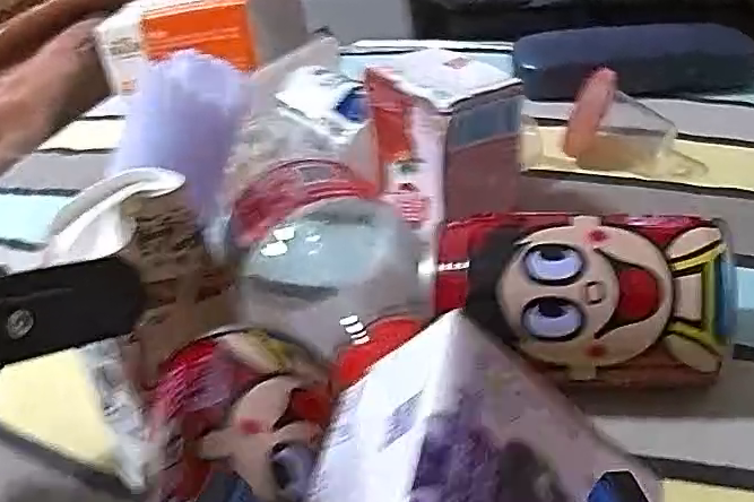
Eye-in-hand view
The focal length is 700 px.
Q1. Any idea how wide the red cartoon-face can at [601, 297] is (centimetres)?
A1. Measured across, the red cartoon-face can at [601, 297] comes to 4.6 cm.

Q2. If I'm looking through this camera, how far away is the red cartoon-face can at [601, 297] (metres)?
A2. The distance between the lens and the red cartoon-face can at [601, 297] is 0.176 m.

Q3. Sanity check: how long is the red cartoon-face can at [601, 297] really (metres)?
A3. In the real world, the longest dimension of the red cartoon-face can at [601, 297] is about 0.081 m.

